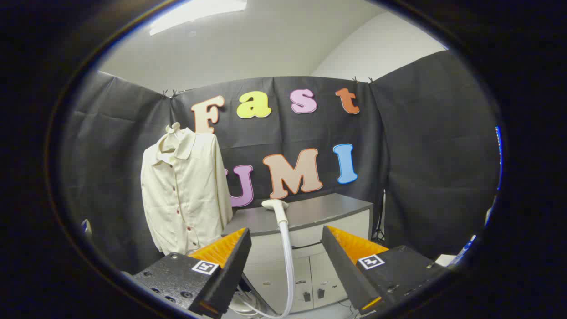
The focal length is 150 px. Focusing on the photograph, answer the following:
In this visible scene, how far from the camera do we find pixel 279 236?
0.376 m

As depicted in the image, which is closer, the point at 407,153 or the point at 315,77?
the point at 407,153

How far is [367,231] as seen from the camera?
1.333 ft

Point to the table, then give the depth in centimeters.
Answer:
[329, 211], 46.5 centimeters

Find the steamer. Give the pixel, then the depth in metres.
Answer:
[276, 207], 0.514 metres

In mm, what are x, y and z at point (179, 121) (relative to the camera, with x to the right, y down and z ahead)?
(-777, -332, 856)

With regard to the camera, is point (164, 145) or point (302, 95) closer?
point (164, 145)

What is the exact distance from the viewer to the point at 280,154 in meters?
0.894

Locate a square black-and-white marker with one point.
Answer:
[205,267]

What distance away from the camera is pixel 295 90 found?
0.978 m

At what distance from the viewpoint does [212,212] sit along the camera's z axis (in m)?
0.434

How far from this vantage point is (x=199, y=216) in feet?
1.380

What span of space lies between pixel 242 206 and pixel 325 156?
2.131 feet

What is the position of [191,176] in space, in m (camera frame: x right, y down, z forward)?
(-0.331, 0.066, 0.452)

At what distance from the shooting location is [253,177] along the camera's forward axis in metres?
0.870

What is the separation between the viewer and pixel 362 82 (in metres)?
1.035

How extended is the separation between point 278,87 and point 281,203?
35.98 inches

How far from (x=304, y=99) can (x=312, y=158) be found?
493mm

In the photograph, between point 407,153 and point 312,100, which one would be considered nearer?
point 407,153

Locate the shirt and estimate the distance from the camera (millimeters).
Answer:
(184, 192), 432 millimeters

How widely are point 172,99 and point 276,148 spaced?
102.9 centimetres
